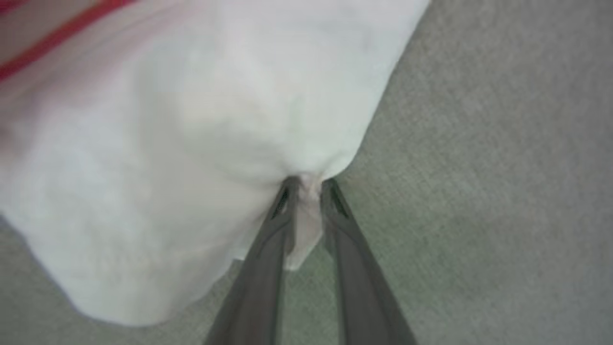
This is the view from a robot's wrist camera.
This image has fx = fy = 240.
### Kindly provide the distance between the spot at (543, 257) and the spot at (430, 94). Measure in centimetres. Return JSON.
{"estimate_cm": 11.0}

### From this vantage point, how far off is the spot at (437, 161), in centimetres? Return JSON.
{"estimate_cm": 9.1}

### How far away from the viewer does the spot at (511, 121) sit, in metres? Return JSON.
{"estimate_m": 0.091}

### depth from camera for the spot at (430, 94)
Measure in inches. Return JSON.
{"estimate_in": 3.3}

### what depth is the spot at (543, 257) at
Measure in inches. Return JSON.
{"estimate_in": 4.5}

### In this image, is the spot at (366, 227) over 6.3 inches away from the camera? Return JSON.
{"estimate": false}

